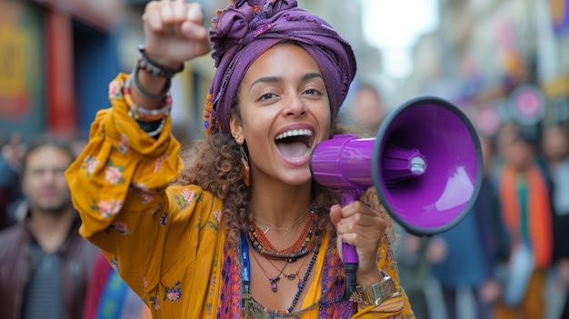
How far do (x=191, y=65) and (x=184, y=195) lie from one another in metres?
18.4

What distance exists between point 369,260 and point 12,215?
3.91 meters

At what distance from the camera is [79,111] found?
1313 cm

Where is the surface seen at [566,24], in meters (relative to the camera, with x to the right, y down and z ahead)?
(6.82, -3.25, 19.16)

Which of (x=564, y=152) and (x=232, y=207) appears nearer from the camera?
(x=232, y=207)

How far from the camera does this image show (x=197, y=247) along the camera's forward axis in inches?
102

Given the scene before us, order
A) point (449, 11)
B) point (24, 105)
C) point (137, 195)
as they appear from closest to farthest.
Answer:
point (137, 195) → point (24, 105) → point (449, 11)

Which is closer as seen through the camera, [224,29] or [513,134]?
[224,29]

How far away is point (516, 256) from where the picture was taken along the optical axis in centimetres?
764

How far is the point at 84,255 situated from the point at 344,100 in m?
2.41

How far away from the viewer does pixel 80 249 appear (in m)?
4.79

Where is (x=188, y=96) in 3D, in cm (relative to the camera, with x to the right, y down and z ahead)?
(-247, -162, 2044)

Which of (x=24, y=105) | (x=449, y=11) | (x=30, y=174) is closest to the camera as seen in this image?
(x=30, y=174)

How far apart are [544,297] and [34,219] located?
5040 mm

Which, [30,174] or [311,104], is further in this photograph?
[30,174]

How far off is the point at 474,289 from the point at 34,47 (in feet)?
22.5

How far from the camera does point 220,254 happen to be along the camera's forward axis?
2605mm

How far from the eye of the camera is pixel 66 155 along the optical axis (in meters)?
5.12

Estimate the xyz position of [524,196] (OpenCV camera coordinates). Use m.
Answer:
(2.30, 0.36, 7.61)

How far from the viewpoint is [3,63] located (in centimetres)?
933

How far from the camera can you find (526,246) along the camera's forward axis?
7.61 meters

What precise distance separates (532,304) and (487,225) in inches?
36.8

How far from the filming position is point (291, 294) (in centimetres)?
269
